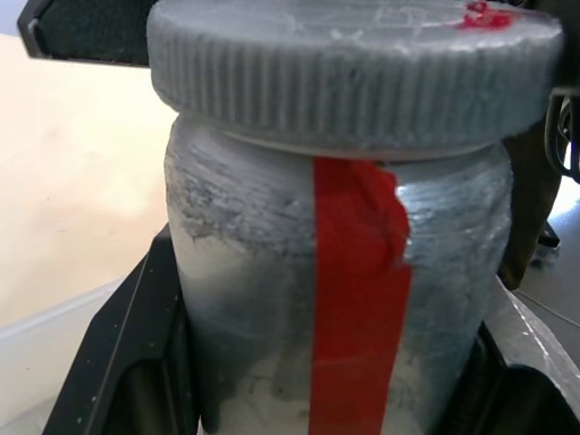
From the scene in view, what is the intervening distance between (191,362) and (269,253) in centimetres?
2.5

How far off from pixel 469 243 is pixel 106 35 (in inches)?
2.45

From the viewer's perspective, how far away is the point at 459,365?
64 mm

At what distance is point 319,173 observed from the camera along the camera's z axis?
0.05m

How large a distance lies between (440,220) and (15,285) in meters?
0.27

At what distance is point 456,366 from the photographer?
6.3 cm

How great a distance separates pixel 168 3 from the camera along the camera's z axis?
0.06m

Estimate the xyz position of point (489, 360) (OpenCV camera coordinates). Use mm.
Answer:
(27, 19, 62)

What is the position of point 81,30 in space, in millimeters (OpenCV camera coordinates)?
(-33, -30, 68)

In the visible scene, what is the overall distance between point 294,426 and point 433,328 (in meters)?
0.02

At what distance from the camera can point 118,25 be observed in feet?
0.23

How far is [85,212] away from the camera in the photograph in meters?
0.32

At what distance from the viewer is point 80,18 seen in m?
0.07

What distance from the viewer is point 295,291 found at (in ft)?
0.18

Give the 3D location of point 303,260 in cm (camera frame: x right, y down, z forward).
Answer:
(0.2, 0.5, 5.4)

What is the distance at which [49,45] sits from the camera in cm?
7.0

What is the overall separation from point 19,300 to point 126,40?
229 mm

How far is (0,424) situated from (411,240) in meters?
0.21
